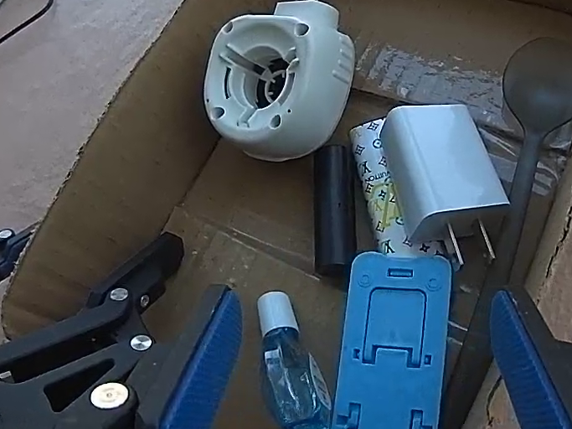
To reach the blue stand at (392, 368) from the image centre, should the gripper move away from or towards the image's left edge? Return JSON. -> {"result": "away from"}
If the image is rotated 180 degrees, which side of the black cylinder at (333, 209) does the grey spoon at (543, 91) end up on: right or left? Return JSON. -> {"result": "left"}
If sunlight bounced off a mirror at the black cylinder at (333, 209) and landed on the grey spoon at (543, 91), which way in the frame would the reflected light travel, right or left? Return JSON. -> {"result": "right"}
